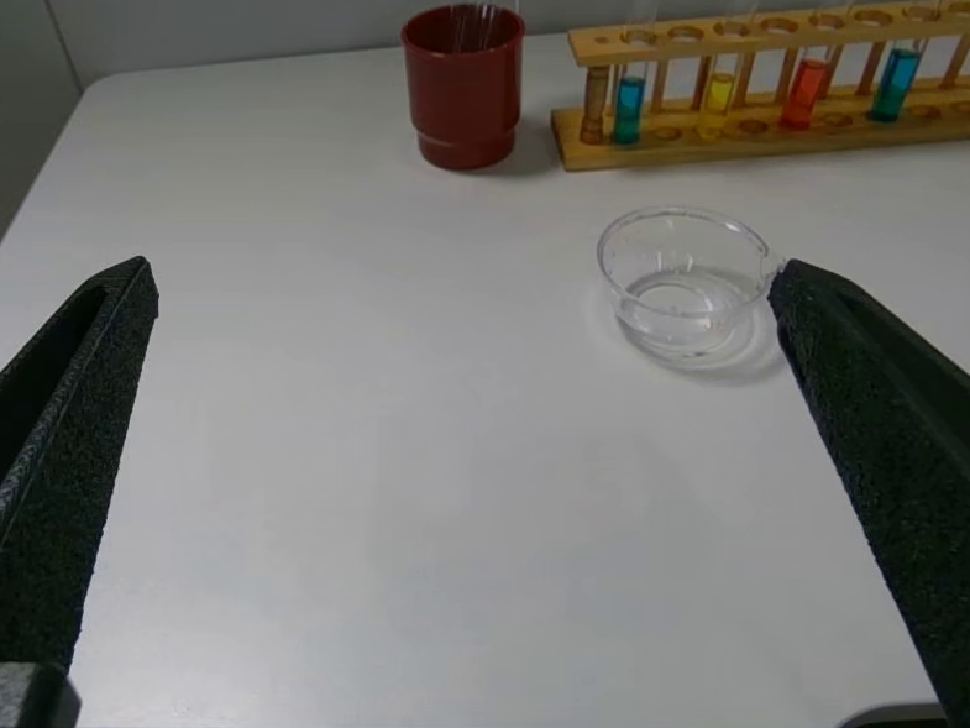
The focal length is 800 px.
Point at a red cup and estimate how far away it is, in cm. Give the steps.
Location: (460, 80)
Opposite edges: (463, 5), (463, 169)
Apparent span = 169 − 5 = 164 px
Actual span ≈ 11.3 cm
Distance from the camera = focal length × actual span ÷ apparent span = 800 × 11.3 ÷ 164 = 55.1 cm
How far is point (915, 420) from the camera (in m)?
0.09
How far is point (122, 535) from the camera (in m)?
0.36
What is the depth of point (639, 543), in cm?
33.7
